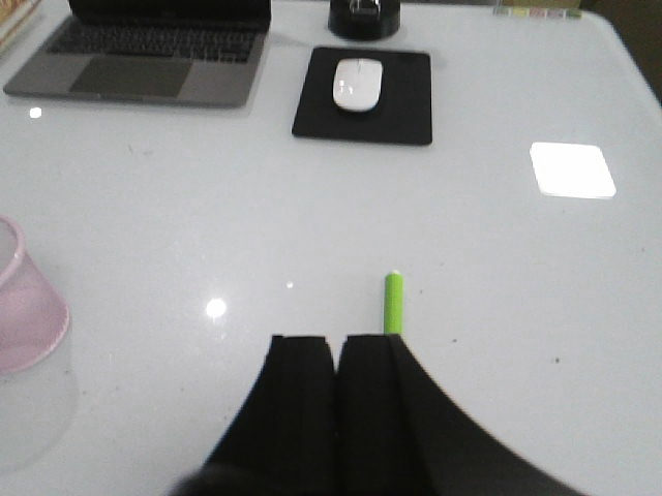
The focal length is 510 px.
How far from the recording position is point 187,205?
523mm

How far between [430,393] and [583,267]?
1.453 ft

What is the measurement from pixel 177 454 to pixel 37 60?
0.563 meters

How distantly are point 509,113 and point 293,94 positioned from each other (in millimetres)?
268

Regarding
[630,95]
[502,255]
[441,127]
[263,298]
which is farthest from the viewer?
[630,95]

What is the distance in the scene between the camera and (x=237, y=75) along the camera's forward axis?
0.657m

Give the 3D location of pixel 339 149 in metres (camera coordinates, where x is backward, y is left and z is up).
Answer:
(-0.580, -0.014, 0.099)

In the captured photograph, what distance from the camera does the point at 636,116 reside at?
623 millimetres

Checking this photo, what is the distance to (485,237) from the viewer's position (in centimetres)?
49.9

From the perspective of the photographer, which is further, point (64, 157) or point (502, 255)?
point (64, 157)

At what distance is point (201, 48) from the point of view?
0.698m

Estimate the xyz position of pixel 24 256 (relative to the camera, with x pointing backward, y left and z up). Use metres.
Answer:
(-0.359, 0.212, -0.015)

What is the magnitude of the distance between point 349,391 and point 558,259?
438 mm

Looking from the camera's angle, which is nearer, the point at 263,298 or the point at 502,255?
the point at 263,298

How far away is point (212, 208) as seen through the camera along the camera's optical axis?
20.48 inches

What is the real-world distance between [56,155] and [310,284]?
1.085ft

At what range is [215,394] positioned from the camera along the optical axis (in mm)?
396

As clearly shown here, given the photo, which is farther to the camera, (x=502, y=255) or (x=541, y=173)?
(x=541, y=173)

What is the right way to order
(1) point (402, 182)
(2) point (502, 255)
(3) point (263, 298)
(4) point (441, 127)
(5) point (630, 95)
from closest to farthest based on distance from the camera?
(3) point (263, 298) → (2) point (502, 255) → (1) point (402, 182) → (4) point (441, 127) → (5) point (630, 95)

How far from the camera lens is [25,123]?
60.2cm

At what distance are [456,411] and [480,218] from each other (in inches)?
17.73

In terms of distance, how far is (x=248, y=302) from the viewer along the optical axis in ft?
1.473

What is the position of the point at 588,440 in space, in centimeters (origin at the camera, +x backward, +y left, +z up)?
(-37.5, -19.0, -15.0)
